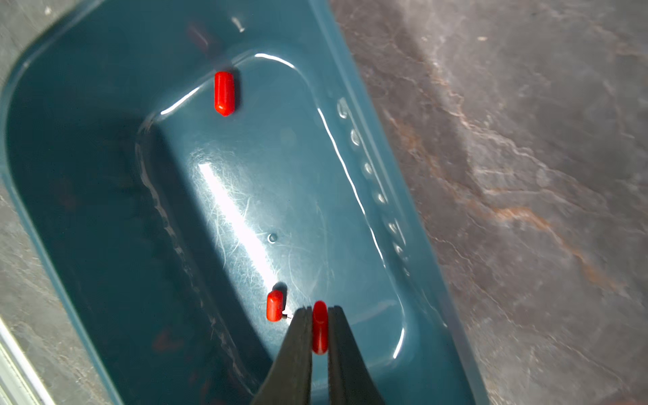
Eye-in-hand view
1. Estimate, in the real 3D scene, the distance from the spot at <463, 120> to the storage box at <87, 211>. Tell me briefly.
Just about 226 millimetres.
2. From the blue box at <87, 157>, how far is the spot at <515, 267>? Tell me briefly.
Looks like 271 millimetres.
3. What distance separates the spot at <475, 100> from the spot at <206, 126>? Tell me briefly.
Somewhere around 173 millimetres.
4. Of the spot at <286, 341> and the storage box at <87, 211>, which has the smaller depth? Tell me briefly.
The spot at <286, 341>, by the look of it.
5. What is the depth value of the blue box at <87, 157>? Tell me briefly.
The depth is 135 millimetres.
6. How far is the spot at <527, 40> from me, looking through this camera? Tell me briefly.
It's roughly 130 millimetres from the lens.
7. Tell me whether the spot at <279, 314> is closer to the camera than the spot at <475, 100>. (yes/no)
no
